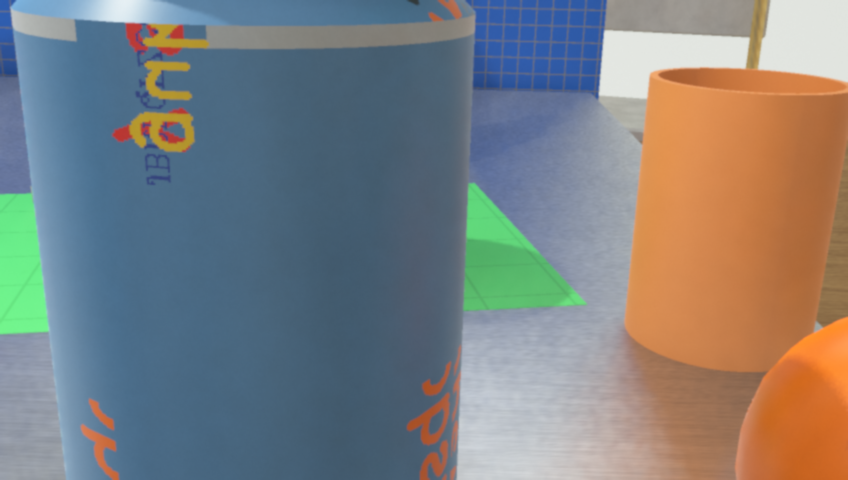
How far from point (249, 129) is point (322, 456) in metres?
0.057

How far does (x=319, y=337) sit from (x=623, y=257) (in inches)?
12.45

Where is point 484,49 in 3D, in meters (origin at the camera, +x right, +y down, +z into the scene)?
(0.065, -0.205, 0.955)

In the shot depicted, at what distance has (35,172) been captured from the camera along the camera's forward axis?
0.486ft

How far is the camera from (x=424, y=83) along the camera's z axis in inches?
5.56

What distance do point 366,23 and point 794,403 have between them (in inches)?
4.58

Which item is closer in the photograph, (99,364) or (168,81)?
(168,81)

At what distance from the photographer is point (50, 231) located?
0.483ft

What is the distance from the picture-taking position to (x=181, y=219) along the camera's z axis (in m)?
0.133

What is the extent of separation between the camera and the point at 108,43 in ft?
0.417

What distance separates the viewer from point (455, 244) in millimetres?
161

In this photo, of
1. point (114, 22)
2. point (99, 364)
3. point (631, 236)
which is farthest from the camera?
point (631, 236)

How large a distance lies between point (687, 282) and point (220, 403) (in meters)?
0.216

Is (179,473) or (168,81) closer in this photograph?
(168,81)

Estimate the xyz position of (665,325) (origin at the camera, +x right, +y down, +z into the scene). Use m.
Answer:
(0.089, 0.031, 0.327)

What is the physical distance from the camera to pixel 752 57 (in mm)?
2051

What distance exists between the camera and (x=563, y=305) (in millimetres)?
375

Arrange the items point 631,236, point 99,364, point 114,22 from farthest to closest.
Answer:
point 631,236 > point 99,364 > point 114,22

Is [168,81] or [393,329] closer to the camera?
[168,81]

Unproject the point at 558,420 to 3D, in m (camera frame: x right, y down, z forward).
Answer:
(0.043, 0.058, 0.283)

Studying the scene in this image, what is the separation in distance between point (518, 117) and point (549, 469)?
571 millimetres

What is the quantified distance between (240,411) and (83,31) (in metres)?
0.063

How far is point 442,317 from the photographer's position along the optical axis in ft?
0.527
